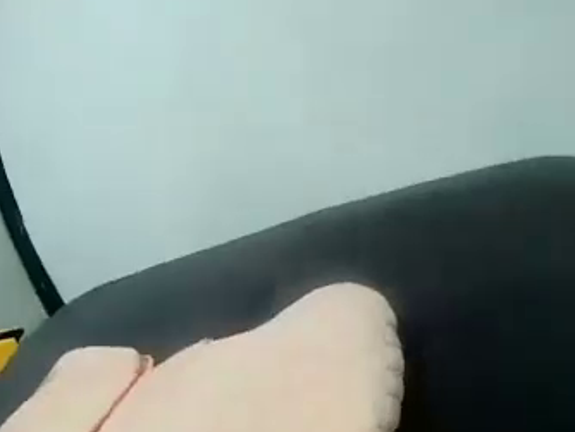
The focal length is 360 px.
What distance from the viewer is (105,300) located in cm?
63.7

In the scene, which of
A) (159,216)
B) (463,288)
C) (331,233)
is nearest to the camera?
(463,288)

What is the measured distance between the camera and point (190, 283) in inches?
18.67

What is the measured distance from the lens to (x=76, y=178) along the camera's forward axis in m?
0.734

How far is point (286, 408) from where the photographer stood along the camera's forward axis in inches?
4.96

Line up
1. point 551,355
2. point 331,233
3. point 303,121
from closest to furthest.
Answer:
point 551,355
point 331,233
point 303,121

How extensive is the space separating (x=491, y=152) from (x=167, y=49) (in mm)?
553

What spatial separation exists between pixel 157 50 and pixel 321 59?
0.980 feet

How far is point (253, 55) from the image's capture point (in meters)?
0.534

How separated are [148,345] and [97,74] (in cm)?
58.4

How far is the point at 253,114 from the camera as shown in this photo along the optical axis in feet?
1.855

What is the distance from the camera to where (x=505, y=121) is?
0.439 metres

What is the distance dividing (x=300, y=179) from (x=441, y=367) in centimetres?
45.2

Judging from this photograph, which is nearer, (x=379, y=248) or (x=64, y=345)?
(x=379, y=248)

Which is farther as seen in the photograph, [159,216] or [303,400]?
[159,216]

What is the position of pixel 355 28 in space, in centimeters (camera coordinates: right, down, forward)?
(8.3, -27.7, 47.2)

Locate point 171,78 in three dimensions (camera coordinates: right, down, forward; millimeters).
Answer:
(-210, -248, 588)

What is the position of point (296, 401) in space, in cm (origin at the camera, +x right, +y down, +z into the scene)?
(0.2, 7.1, 12.6)

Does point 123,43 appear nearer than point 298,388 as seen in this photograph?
No

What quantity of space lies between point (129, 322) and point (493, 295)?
1.358 ft

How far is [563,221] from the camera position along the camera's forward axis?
22.8cm

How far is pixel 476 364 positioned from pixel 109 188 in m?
0.750

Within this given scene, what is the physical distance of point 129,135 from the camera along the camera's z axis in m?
0.651
